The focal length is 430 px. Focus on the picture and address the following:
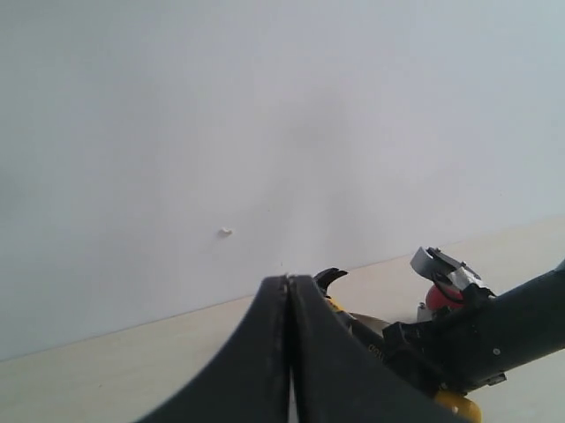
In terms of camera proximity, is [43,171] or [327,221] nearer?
[43,171]

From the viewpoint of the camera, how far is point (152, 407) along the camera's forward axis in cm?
52.1

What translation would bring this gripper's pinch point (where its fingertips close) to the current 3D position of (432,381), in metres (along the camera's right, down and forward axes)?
(0.122, 0.124, 0.240)

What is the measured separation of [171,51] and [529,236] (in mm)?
726

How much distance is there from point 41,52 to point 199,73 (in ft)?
0.62

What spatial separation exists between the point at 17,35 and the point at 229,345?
1.857ft

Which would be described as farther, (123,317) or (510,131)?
(510,131)

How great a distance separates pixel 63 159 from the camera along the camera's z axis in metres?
0.57

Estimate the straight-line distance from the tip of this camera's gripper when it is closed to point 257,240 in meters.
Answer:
0.58

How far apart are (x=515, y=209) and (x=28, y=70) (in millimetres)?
858

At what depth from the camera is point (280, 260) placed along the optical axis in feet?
2.38

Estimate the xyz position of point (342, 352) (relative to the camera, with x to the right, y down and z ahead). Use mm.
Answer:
(11, 29, 78)

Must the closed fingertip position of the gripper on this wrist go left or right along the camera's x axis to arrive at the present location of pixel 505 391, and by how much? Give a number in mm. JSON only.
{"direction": "right", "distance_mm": 251}

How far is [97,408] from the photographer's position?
526 millimetres

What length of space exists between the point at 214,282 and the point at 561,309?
498mm

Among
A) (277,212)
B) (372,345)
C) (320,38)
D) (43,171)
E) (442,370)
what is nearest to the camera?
(442,370)

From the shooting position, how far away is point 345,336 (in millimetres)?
84

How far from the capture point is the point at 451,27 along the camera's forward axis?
2.288ft

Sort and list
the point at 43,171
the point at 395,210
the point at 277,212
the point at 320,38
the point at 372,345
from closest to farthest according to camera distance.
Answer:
the point at 372,345
the point at 43,171
the point at 320,38
the point at 277,212
the point at 395,210

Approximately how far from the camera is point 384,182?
747mm

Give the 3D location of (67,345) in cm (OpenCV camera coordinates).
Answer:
(-31.4, 22.6, 64.7)

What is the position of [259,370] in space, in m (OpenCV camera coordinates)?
(-0.004, 0.030, 0.073)

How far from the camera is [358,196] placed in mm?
739

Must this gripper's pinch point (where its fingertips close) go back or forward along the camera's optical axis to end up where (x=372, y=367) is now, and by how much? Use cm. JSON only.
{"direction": "back", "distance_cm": 4.7}

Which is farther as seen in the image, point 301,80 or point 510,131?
point 510,131

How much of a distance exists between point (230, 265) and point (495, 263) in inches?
17.99

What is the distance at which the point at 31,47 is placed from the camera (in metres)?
0.52
